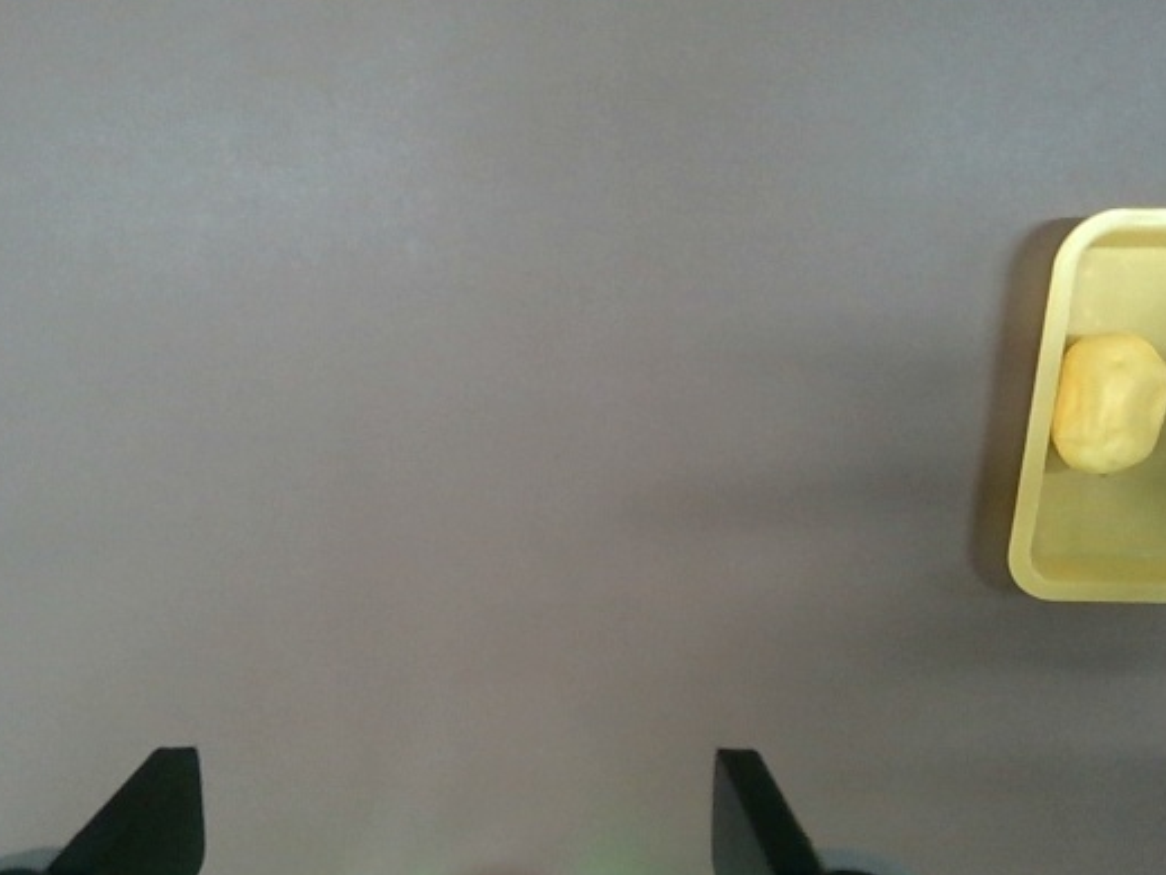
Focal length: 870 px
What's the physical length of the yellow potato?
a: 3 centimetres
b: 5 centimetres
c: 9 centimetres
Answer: c
